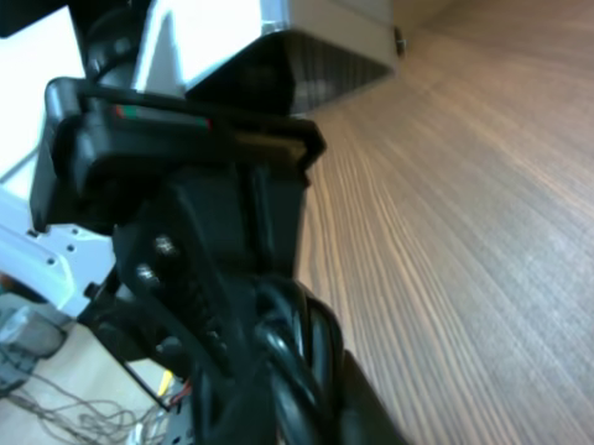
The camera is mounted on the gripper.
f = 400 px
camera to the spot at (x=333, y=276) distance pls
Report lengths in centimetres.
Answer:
44.5 cm
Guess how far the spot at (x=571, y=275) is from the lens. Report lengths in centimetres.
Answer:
28.7 cm
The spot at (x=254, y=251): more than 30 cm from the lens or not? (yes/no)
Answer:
no
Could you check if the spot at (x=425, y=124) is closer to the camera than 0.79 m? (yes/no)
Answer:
yes
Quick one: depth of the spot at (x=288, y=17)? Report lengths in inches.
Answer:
3.1 in
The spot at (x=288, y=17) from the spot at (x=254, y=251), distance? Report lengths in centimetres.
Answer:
7.0 cm
